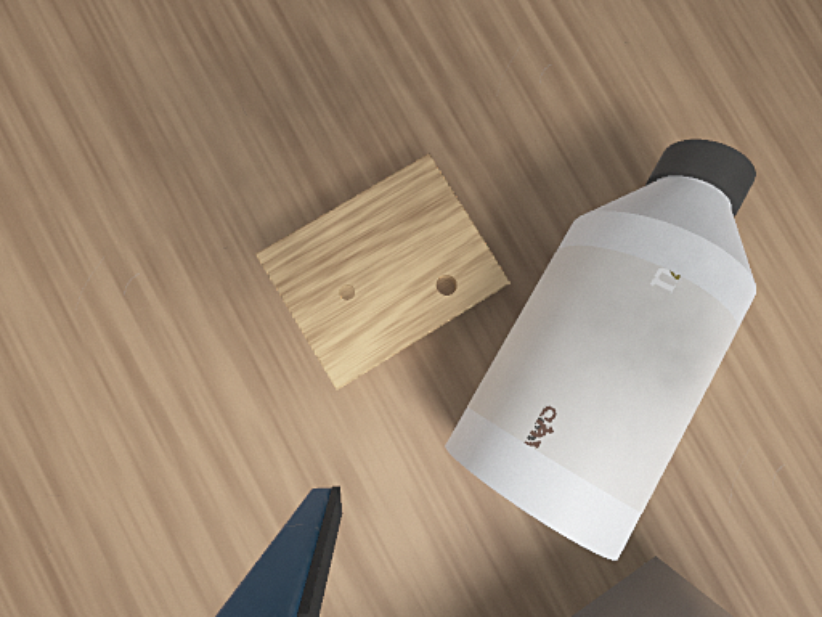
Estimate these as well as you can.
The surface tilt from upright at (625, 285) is 61 deg.
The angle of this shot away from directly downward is 5 deg.
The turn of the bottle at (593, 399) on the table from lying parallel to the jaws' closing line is 58 deg.
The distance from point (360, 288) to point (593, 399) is 8.8 cm.
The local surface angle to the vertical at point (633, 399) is 89 deg.
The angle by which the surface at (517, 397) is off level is 51 deg.
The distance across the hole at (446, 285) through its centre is 0.8 cm.
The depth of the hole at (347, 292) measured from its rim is 0.3 cm.
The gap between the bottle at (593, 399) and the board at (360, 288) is 1.0 cm.
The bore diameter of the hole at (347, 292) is 0.6 cm.
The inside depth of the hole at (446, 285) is 0.7 cm.
